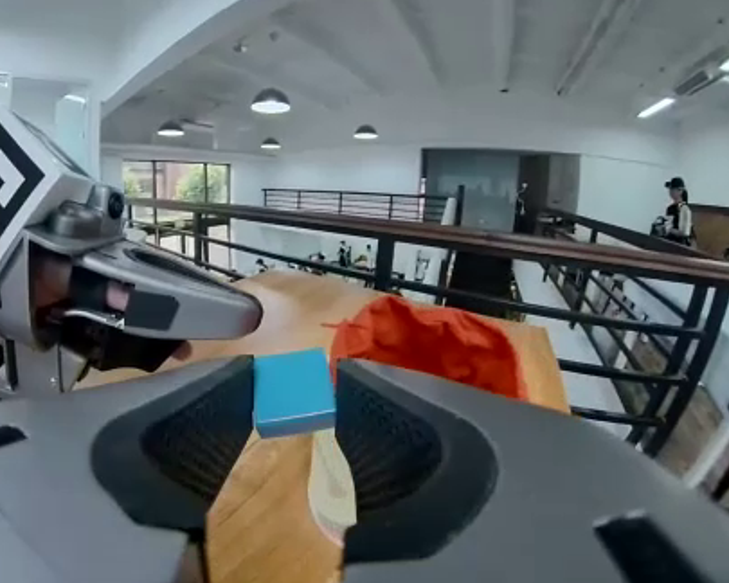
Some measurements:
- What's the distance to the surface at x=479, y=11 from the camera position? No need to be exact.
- roughly 255 cm
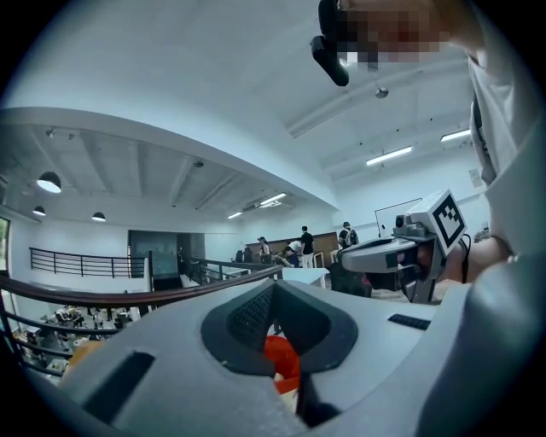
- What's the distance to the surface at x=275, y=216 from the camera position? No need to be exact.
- roughly 625 cm
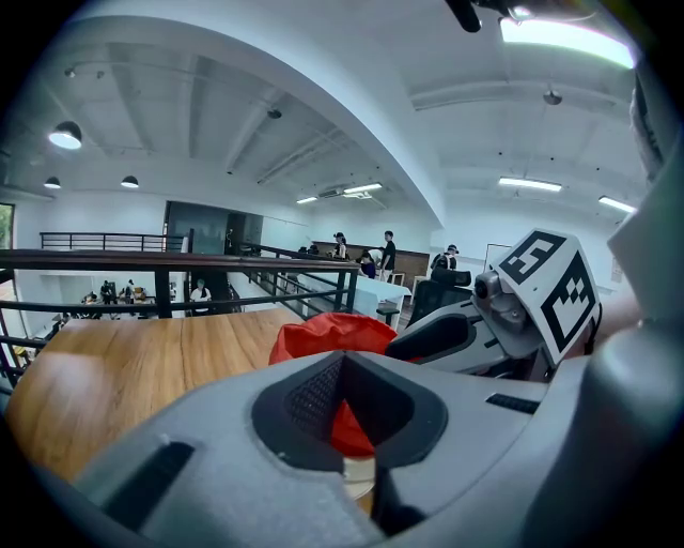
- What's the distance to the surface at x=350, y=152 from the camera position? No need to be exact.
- roughly 325 cm
